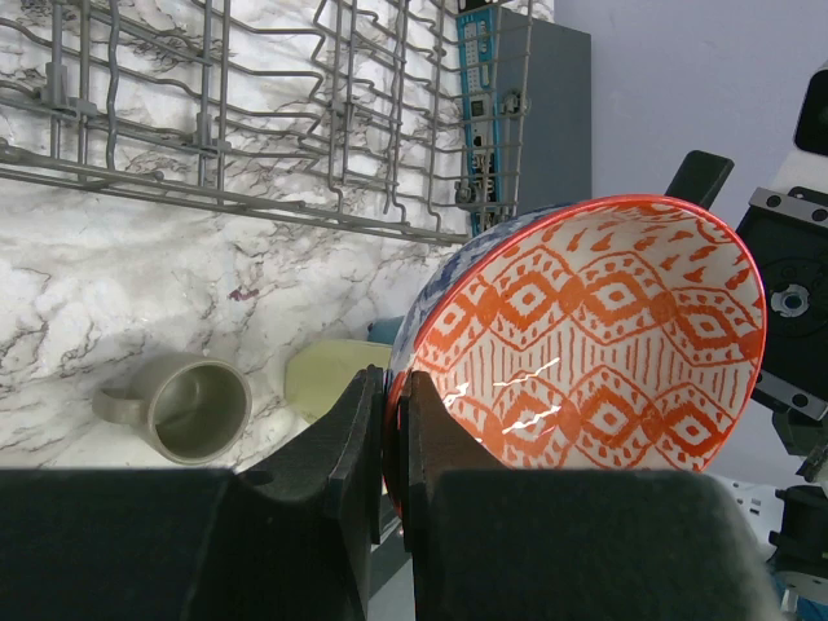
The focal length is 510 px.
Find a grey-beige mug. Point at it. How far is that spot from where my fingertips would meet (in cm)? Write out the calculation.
Where the fingertips would meet: pixel (395, 381), depth ≈ 14.9 cm
Grey-beige mug: pixel (194, 406), depth ≈ 34.9 cm
Forward = object depth - fingertip depth = 34.9 - 14.9 = 20.0 cm
Right of the fingertips ≈ -14.8 cm
Down from the fingertips ≈ 4.4 cm
Total distance = sqrt(forward^2 + right^2 + down^2) = sqrt(20.0^2 + (-14.8)^2 + 4.4^2) = 25.3 cm
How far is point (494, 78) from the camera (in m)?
0.530
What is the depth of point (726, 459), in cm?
78.1
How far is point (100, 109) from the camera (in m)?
0.293
